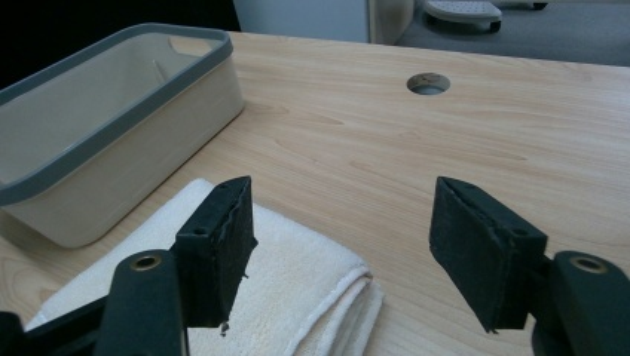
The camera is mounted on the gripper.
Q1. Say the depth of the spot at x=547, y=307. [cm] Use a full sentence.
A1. The spot at x=547, y=307 is at a depth of 6.5 cm.

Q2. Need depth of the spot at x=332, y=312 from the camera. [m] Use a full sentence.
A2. In camera coordinates, the spot at x=332, y=312 has a depth of 0.166 m.

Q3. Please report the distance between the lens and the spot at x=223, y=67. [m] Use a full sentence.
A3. The range from the camera to the spot at x=223, y=67 is 0.343 m.

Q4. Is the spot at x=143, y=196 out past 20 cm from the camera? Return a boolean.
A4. true

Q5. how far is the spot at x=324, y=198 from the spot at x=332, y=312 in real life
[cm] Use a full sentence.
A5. In the real scene, the spot at x=332, y=312 and the spot at x=324, y=198 are separated by 12.7 cm, point to point.

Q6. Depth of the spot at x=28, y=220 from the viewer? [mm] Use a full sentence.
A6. The camera sees the spot at x=28, y=220 at a depth of 248 mm.

